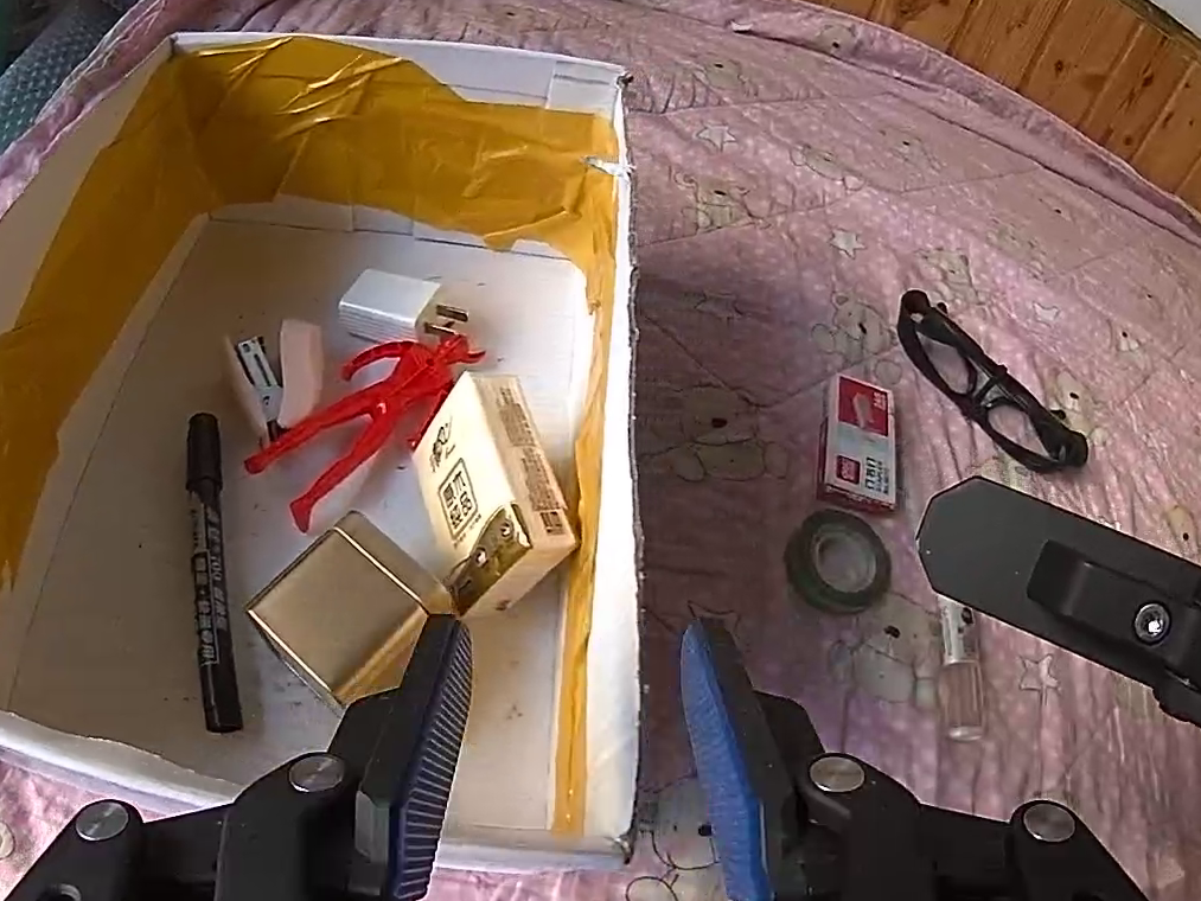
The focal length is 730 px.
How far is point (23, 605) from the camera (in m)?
0.227
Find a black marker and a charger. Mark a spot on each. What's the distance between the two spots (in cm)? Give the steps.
Black marker: pixel (202, 438), depth ≈ 27.8 cm
Charger: pixel (379, 308), depth ≈ 32.0 cm
Difference in the image plane ≈ 9.0 cm
Depth difference = 32.0 - 27.8 = 4.2 cm
Total distance = sqrt(difference in the image plane^2 + depth difference^2) = sqrt(9.0^2 + 4.2^2) = 9.9 cm
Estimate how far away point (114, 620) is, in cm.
24.2
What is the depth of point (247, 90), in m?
0.298
